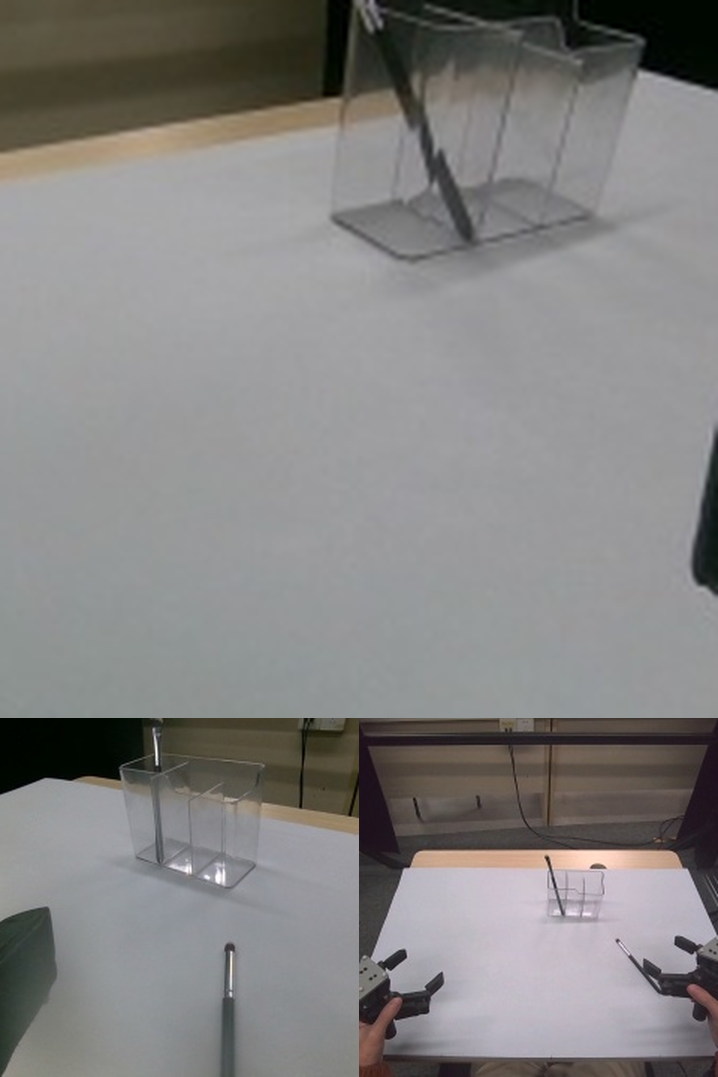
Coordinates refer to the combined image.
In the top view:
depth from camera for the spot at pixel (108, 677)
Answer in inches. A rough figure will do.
It's roughly 8in from the lens.

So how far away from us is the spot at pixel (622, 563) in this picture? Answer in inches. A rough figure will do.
Roughly 11in from the viewpoint.

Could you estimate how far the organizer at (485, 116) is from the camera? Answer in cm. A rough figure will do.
40cm, roughly.

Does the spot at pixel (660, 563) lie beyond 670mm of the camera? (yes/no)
No.

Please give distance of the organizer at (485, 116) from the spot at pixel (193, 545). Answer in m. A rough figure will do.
0.23m

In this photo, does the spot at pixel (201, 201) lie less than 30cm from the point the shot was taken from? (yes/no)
No.

